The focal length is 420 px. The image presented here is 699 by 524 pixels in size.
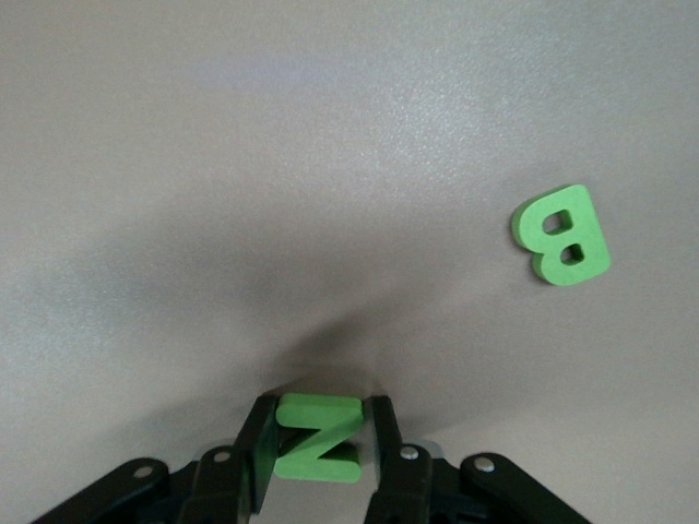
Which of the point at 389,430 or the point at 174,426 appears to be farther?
the point at 174,426

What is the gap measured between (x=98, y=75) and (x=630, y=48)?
17.2cm

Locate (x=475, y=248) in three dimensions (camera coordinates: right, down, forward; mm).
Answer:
(42, -5, 144)

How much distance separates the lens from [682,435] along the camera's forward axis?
0.504 ft

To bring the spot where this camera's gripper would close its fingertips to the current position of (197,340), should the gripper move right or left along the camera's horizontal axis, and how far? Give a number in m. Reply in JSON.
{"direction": "left", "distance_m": 0.045}

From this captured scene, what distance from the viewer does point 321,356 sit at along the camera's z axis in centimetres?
15.1

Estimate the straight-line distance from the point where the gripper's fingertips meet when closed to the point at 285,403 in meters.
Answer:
0.023

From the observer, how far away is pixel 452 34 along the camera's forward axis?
0.439 feet

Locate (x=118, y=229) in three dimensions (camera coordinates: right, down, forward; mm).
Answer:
(-81, -12, 146)

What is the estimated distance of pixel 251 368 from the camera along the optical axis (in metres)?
0.153

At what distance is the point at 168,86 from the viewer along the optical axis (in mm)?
138

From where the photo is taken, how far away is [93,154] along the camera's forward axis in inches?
5.58

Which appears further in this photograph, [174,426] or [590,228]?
[174,426]

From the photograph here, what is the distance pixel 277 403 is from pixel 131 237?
0.255ft

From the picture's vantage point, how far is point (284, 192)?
0.143m

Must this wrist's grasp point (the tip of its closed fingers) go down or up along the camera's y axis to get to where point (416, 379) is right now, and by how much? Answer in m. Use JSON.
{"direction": "up", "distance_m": 0.018}

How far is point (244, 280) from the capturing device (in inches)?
5.81

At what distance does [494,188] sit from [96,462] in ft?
0.583

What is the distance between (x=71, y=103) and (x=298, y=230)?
86 millimetres

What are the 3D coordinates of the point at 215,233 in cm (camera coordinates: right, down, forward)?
(-4.7, -1.1, 14.5)

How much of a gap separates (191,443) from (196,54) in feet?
0.453

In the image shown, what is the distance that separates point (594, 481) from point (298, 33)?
191 millimetres

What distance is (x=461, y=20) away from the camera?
13.3 centimetres

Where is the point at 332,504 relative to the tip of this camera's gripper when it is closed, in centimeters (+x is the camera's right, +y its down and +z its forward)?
(0.3, 3.3, -0.3)
